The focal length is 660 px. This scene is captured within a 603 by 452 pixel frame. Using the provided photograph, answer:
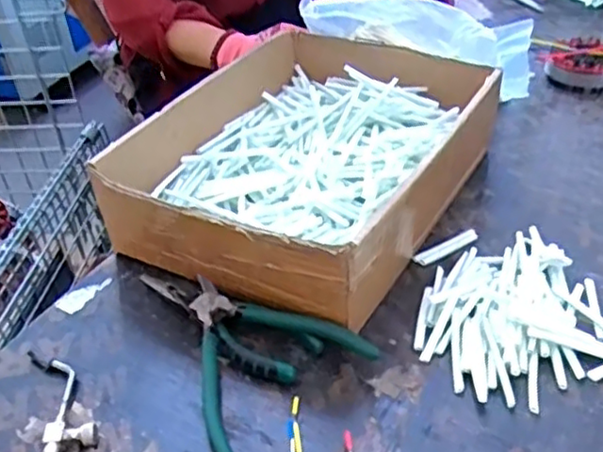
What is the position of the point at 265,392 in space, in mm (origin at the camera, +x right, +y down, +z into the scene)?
(-25, 112, 445)

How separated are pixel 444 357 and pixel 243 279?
0.154m

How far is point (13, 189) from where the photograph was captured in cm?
128.5

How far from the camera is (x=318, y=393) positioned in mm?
444

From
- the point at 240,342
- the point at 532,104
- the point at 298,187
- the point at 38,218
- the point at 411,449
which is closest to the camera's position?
the point at 411,449

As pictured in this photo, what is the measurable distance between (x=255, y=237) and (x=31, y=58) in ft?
2.791

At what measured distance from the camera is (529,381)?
0.439 metres

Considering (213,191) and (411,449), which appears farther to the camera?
(213,191)

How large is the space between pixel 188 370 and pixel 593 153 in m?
0.448

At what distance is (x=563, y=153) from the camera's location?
66.1 centimetres

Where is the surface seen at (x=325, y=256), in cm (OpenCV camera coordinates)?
(1.5, 2.0, 42.4)

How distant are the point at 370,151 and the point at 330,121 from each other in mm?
75

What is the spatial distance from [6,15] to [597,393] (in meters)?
1.034

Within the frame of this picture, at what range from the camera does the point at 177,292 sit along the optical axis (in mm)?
500

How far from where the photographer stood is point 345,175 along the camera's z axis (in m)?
0.579

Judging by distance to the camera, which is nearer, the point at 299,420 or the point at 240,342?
the point at 299,420

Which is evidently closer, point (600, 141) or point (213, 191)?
point (213, 191)

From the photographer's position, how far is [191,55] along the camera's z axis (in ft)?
2.950

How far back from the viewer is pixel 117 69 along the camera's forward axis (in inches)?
43.89

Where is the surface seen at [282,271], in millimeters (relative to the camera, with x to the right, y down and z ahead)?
(-14, 32, 459)

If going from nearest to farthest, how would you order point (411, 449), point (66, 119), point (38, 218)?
1. point (411, 449)
2. point (38, 218)
3. point (66, 119)

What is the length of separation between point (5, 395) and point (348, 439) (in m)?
0.239

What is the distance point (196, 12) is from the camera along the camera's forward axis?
2.862 feet
